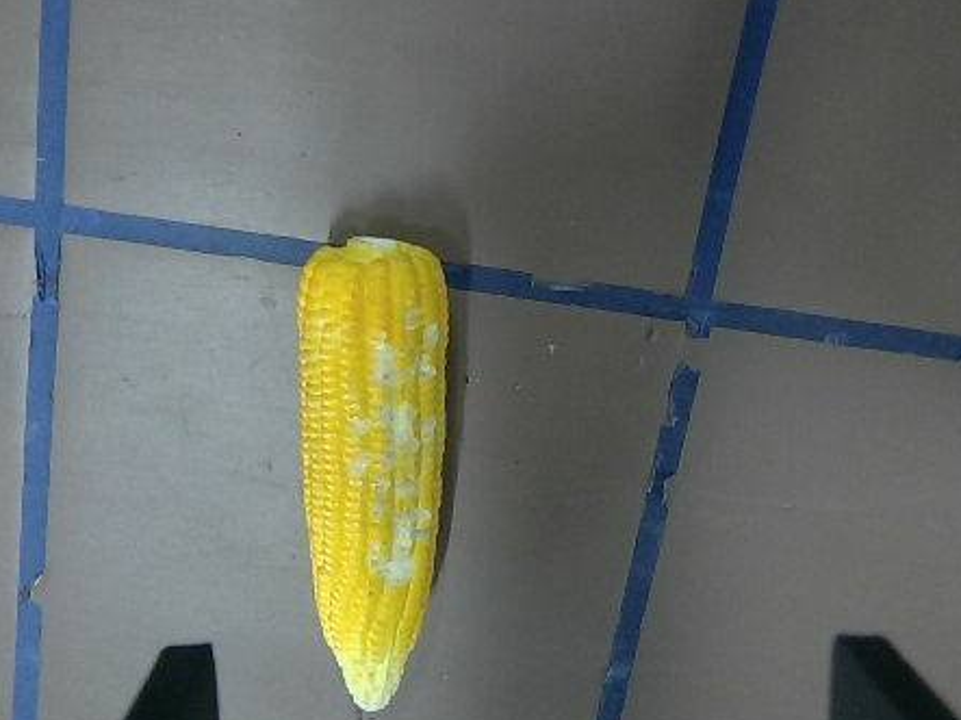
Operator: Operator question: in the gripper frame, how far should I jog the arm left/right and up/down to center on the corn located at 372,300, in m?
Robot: left by 0.035 / up by 0.040
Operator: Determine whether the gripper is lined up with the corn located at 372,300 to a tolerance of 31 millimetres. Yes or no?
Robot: No
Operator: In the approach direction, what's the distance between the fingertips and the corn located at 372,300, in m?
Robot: 0.166
